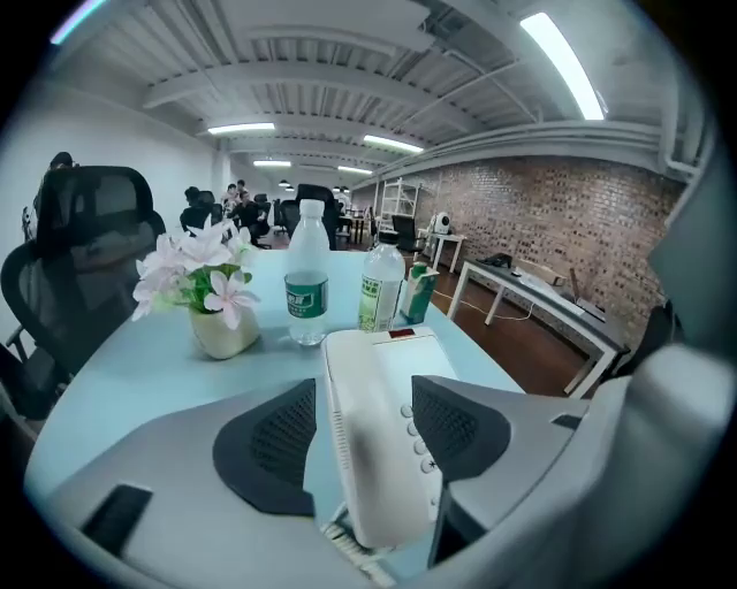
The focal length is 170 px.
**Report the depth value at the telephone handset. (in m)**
0.12m

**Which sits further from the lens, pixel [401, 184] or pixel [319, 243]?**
Pixel [401, 184]

